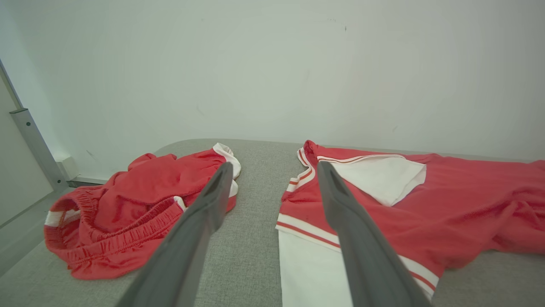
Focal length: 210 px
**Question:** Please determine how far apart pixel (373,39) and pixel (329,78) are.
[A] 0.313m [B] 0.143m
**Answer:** B

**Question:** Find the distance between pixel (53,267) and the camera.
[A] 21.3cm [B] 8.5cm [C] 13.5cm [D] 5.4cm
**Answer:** A

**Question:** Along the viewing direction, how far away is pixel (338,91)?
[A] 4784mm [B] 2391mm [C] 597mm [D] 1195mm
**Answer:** C

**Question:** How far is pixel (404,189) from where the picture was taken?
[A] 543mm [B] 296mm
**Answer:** B

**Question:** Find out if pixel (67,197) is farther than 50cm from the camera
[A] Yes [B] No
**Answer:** B

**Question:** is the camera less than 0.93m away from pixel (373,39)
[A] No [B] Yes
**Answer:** B

